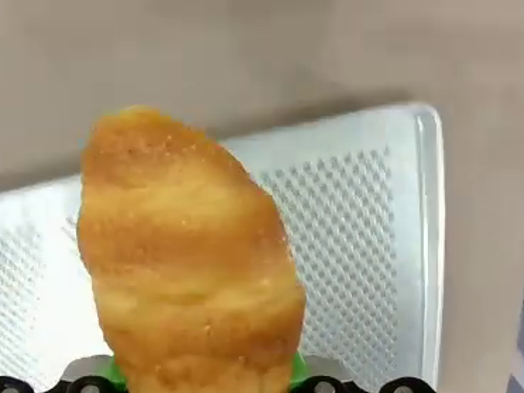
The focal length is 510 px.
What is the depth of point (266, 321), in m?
0.097
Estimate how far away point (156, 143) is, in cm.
10.1
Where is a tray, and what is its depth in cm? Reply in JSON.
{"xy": [360, 216], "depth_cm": 29.9}
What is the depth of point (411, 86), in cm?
27.4
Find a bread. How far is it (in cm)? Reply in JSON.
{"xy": [192, 259], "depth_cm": 9.5}
